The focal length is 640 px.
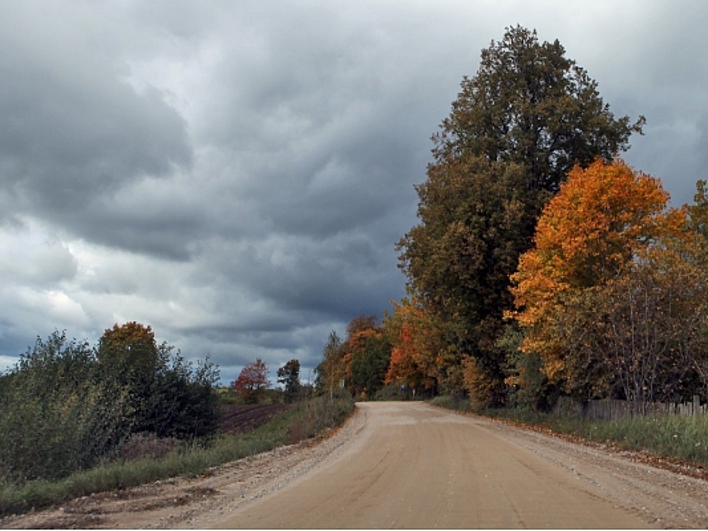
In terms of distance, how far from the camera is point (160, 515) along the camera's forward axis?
32.2ft

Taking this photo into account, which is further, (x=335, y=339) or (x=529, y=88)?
(x=335, y=339)

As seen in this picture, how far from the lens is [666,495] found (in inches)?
436

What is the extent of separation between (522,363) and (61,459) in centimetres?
1891

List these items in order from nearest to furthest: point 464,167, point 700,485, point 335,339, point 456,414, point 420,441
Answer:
1. point 700,485
2. point 420,441
3. point 464,167
4. point 456,414
5. point 335,339

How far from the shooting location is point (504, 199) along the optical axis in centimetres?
3062

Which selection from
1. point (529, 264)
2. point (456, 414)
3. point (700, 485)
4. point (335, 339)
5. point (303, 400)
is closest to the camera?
point (700, 485)

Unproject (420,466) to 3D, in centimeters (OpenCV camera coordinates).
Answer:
(154, 468, 1492)

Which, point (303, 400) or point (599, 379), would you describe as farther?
point (303, 400)

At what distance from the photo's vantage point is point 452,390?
47329 millimetres

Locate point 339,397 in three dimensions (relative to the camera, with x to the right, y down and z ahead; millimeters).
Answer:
(-1142, 10277, 49768)

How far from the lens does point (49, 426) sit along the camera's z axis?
51.2 feet

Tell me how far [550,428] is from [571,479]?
13.9 m

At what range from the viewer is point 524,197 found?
105 ft

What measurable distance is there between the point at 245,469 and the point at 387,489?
519 cm

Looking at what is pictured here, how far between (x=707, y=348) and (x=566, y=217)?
679 centimetres

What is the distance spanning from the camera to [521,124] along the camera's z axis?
34558 millimetres

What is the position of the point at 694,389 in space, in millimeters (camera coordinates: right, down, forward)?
(11179, 4086, 21361)

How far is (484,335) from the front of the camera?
34.5 m

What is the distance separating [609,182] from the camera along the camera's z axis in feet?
79.6

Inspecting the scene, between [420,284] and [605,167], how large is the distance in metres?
11.3

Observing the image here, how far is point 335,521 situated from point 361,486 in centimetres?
324

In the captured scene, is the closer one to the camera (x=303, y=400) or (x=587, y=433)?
(x=587, y=433)
